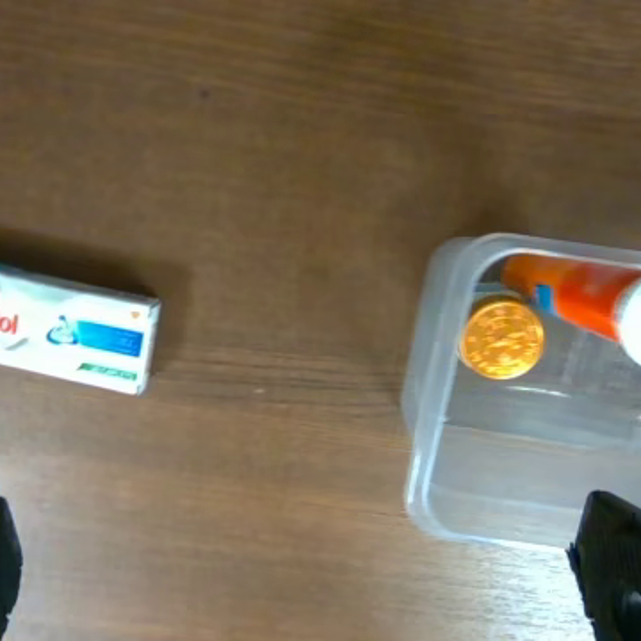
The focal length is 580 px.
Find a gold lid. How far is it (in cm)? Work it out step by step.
Pixel: (501, 344)
Edges: (485, 376), (522, 303)
Size in pixels = sqrt((522 - 485)**2 + (376 - 303)**2) = 82 px
Physical size ~ 3.8 cm
Distance = focal length * physical size / size in pixels = 580 * 3.8 / 82 = 26.9 cm
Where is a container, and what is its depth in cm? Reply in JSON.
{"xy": [568, 430], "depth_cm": 34.0}
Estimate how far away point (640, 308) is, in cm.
18.4
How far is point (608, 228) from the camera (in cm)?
31.1
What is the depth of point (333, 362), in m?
0.333
